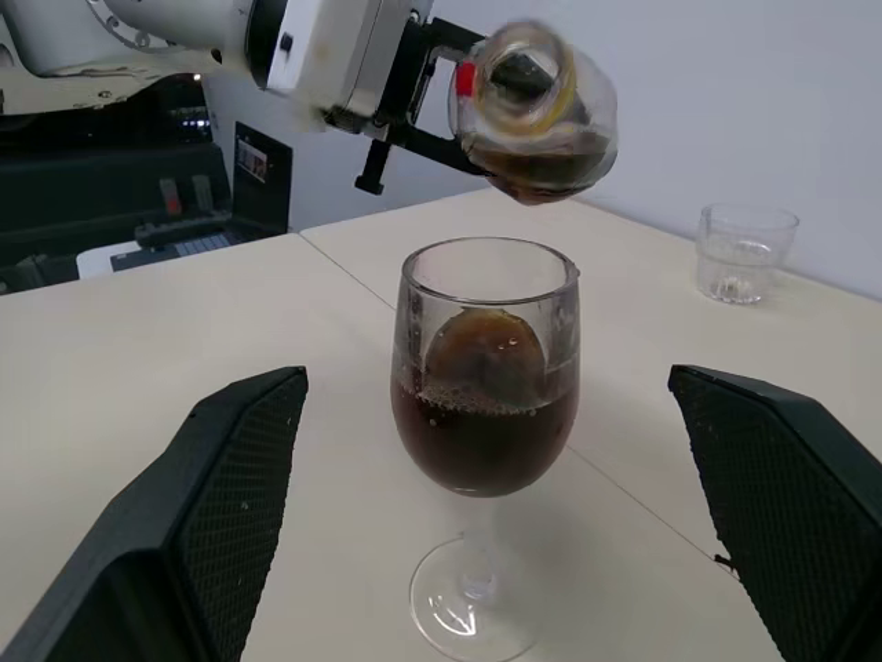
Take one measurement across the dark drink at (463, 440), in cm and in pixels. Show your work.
Actual span ≈ 6.1 cm
Endpoints: (401, 437), (564, 445)
Apparent span = √((564 − 401)² + (445 − 437)²) = 163 px
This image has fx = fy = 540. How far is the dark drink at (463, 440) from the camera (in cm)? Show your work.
Distance = focal length × actual span ÷ apparent span = 540 × 6.1 ÷ 163 = 20.2 cm
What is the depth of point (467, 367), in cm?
18.1
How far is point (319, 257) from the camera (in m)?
0.663
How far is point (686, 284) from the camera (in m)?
0.576
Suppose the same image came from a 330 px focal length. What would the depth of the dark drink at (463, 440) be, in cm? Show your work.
Distance = focal length × actual span ÷ apparent span = 330 × 6.1 ÷ 163 = 12.3 cm
